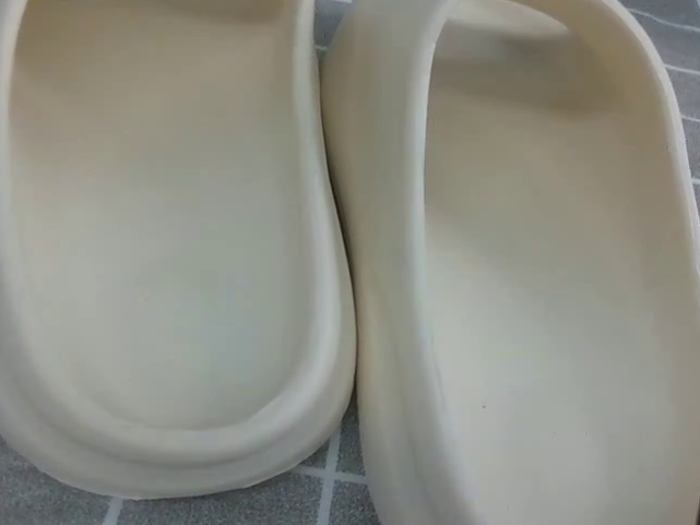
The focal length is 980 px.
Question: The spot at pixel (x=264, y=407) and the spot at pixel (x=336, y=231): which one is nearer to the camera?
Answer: the spot at pixel (x=264, y=407)

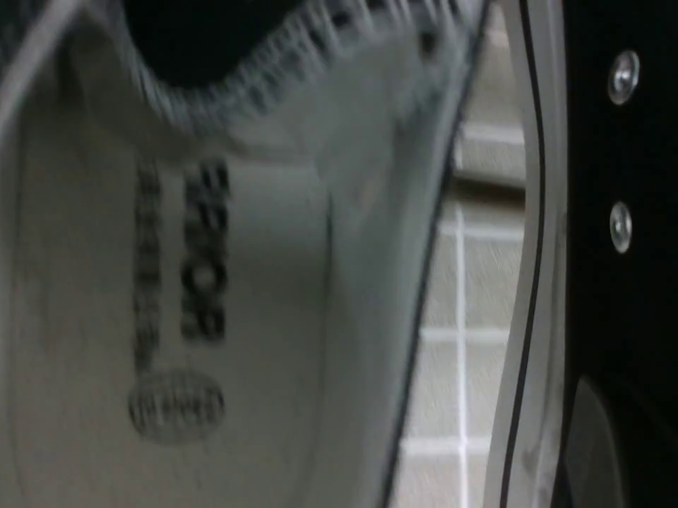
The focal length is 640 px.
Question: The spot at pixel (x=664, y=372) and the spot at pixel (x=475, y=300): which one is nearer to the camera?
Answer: the spot at pixel (x=664, y=372)

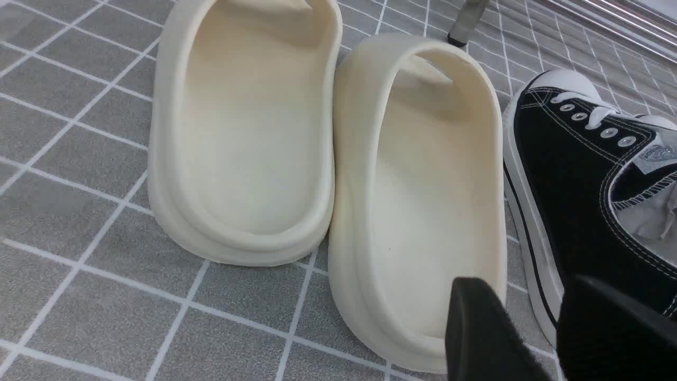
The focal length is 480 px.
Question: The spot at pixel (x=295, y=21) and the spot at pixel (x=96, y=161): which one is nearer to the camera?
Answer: the spot at pixel (x=96, y=161)

